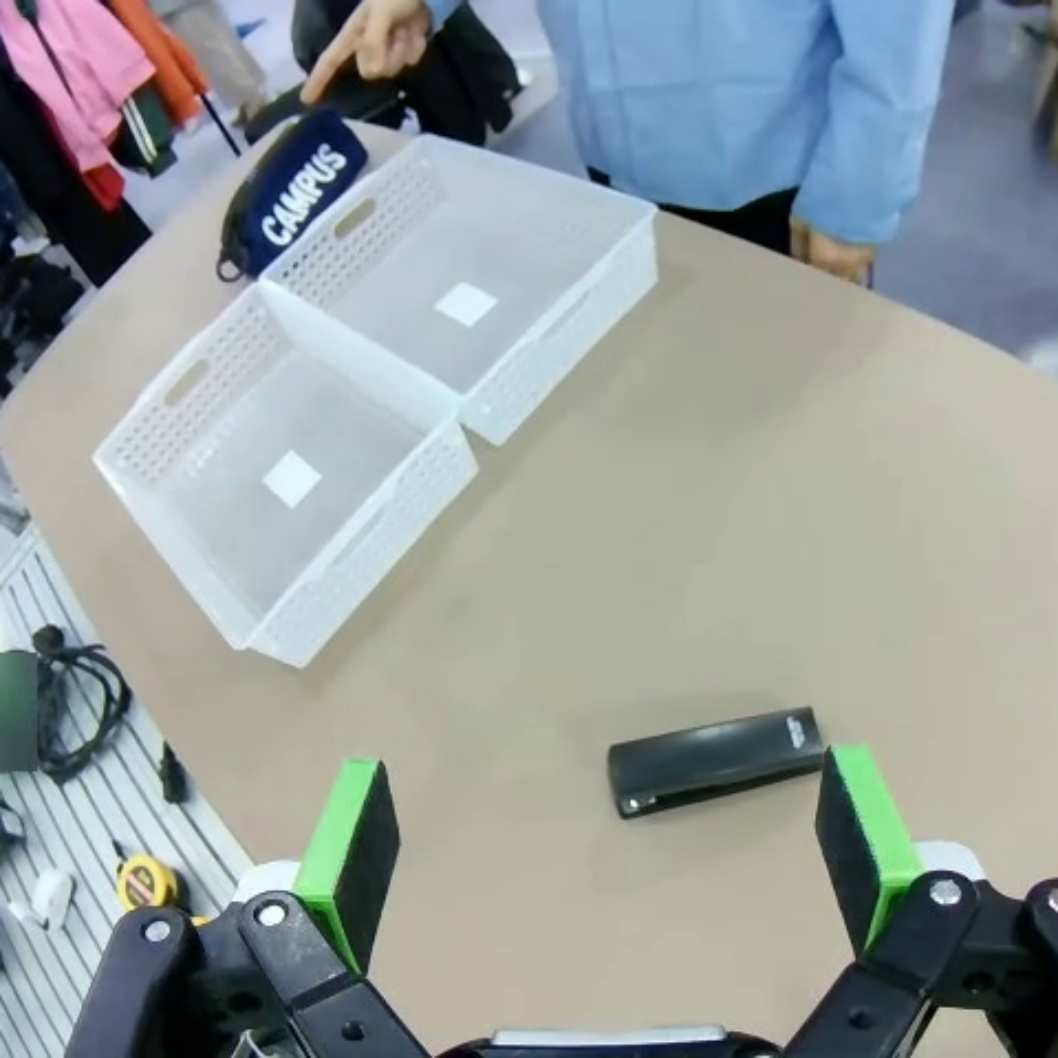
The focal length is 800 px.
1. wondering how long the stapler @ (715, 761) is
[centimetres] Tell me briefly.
Probably 11.3cm.
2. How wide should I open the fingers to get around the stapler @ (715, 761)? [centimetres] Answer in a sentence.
It's about 3.8cm across.
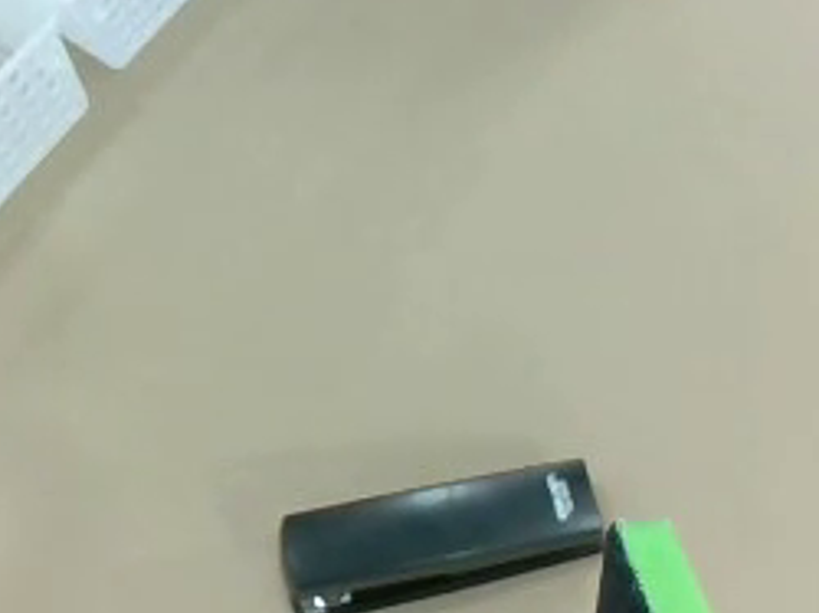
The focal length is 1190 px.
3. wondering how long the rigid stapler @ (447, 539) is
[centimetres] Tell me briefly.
Probably 11.4cm.
